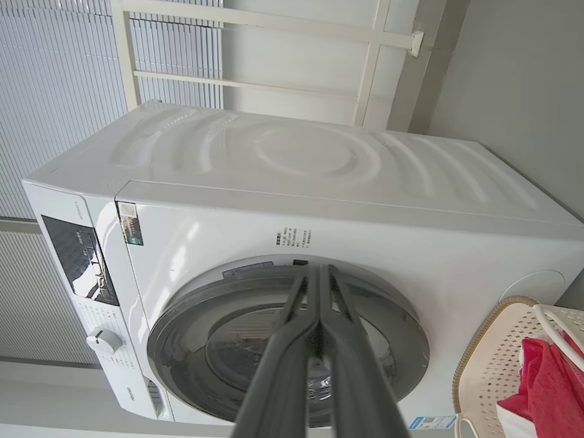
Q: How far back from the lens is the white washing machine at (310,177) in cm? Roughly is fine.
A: Roughly 49 centimetres.
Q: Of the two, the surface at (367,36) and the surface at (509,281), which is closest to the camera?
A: The surface at (509,281) is nearer the lens.
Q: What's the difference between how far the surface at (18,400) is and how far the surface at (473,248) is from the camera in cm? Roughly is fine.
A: Close to 140 centimetres.
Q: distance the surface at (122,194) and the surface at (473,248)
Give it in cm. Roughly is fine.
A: ~46 centimetres
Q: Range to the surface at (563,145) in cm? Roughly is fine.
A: It's 51 centimetres away.
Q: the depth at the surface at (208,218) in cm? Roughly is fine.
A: It's 41 centimetres away.
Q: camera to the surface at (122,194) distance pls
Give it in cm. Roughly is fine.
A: It's 41 centimetres away.
